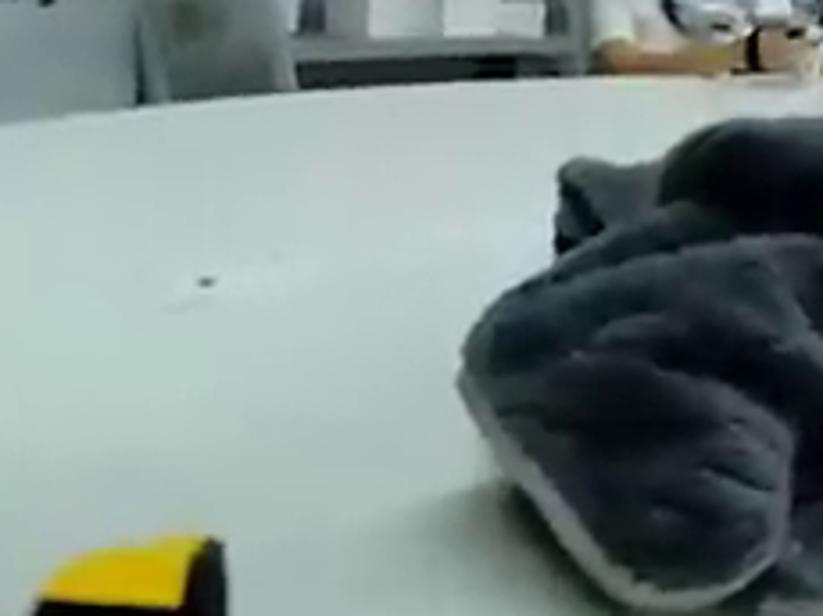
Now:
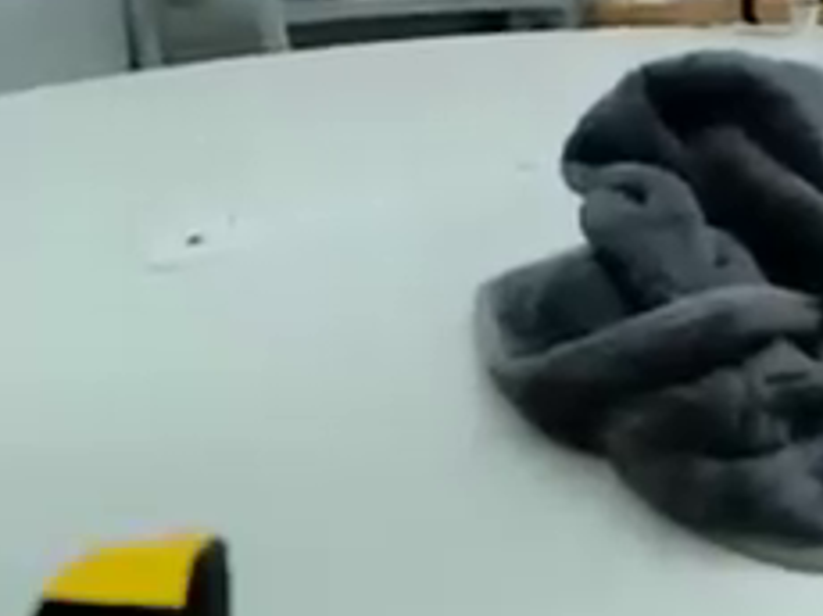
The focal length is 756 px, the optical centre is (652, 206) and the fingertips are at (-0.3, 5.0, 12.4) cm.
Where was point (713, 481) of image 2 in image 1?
[705, 530]
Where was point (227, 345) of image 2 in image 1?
[234, 384]
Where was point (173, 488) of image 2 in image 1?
[170, 514]
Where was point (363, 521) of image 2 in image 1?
[362, 558]
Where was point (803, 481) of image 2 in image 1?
[788, 539]
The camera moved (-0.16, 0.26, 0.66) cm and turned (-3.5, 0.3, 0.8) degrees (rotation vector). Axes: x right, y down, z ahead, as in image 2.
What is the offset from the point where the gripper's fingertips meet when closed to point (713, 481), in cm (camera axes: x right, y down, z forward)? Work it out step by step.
Same point in image 1: (705, 530)
Lens distortion: too large to triangulate
Depth by eye ≈ 20.6 cm
Right of the camera ≈ 1.8 cm
Down from the camera ≈ 7.9 cm
From the fingertips = (right, down, depth) − fingertips = (1.8, 7.9, 20.6) − (-0.3, 5.0, 12.4) = (2.1, 2.9, 8.2) cm
Between the fingers? no
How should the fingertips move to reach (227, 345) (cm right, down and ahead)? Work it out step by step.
Same point in image 1: (234, 384)
Lens distortion: too large to triangulate
Depth by eye ≈ 27.6 cm
Right of the camera ≈ -17.8 cm
Down from the camera ≈ 5.8 cm
From the fingertips = (right, down, depth) − fingertips = (-17.8, 5.8, 27.6) − (-0.3, 5.0, 12.4) = (-17.5, 0.8, 15.2) cm
Between the fingers? no
